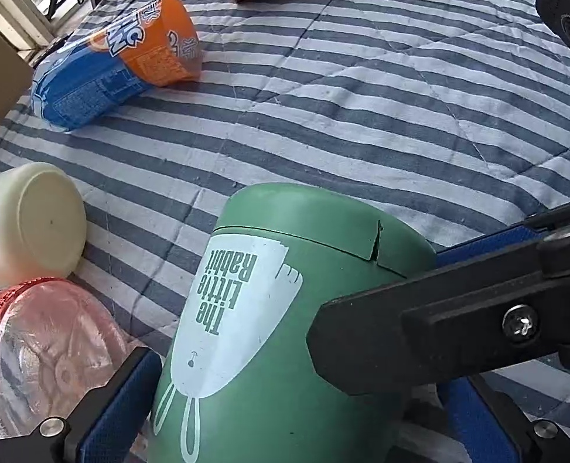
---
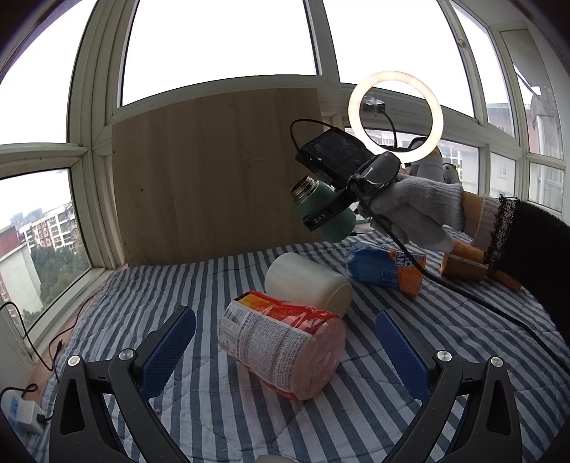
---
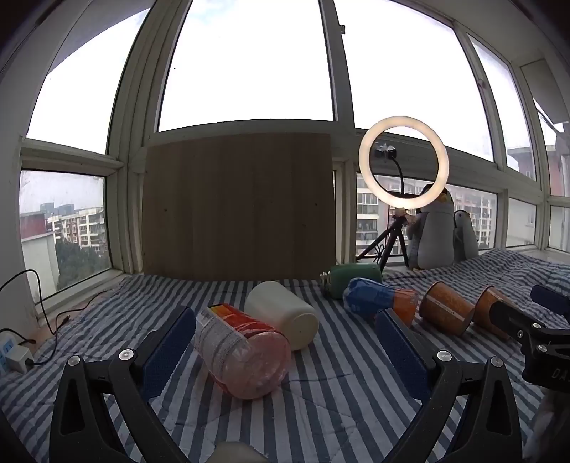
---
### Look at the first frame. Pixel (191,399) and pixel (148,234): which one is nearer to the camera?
I'd say pixel (191,399).

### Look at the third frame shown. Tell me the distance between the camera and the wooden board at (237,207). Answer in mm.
The depth is 556 mm.

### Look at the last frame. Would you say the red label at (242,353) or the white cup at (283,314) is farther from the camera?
The white cup is the farther one.

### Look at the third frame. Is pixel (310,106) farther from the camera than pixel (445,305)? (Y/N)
Y

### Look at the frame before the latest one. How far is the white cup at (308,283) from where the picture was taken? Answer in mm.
Roughly 248 mm.

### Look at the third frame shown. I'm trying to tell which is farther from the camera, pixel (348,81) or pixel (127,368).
Pixel (348,81) is farther.

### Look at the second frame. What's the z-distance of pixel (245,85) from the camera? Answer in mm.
Maybe 452 mm.

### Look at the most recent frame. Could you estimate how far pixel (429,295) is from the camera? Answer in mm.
About 294 mm.

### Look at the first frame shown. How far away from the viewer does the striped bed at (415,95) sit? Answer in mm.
Depth: 181 mm.

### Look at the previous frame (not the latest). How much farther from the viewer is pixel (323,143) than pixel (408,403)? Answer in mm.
The gap is 135 mm.

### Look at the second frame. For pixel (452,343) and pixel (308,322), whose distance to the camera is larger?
Pixel (452,343).

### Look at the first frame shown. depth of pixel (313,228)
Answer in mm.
89 mm.

